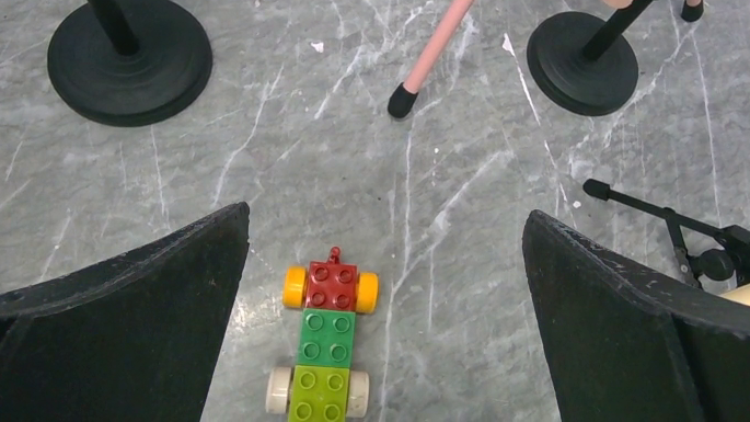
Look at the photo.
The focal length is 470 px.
Operator question: is the black clip stand @ (x=129, y=52) to the gripper's left in this view? Answer: Yes.
How far off is the black clip stand @ (x=129, y=52) from whoever took this picture (mm)? Answer in a sentence. Answer: From the viewpoint of this photo, the black clip stand @ (x=129, y=52) is 352mm away.
